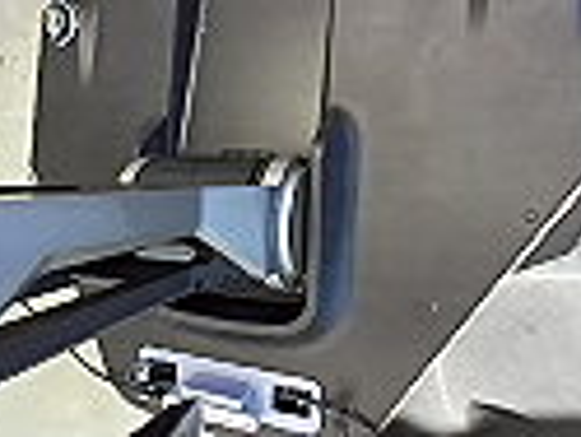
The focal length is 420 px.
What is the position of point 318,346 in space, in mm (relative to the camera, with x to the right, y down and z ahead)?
(26, 120, 393)

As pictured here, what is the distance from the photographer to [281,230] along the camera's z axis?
0.33m

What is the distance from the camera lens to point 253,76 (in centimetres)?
48.5

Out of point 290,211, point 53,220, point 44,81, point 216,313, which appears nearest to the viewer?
point 53,220

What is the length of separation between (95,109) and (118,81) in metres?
0.05

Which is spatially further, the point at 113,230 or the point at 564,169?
the point at 564,169

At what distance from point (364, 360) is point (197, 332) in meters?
0.18

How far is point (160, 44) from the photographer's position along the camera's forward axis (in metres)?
0.49

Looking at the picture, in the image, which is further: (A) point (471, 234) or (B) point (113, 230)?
(A) point (471, 234)

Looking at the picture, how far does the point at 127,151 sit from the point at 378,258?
323 millimetres

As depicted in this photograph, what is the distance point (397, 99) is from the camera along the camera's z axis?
387mm

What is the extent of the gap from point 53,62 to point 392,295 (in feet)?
1.72

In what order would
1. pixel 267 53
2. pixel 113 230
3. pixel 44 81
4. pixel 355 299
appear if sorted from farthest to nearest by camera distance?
1. pixel 44 81
2. pixel 267 53
3. pixel 355 299
4. pixel 113 230

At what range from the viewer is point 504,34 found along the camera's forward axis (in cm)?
36.4

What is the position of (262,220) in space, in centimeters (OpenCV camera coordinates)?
(-2.2, 0.2, 32.4)

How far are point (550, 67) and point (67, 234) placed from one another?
37.8 centimetres

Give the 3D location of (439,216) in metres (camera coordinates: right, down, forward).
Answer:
(0.129, -0.002, 0.369)

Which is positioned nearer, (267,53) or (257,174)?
(257,174)

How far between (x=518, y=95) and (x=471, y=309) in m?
0.18

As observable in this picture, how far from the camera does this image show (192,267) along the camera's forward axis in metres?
0.28

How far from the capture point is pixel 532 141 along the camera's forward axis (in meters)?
0.35

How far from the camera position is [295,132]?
45.0 cm

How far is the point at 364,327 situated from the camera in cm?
38.0
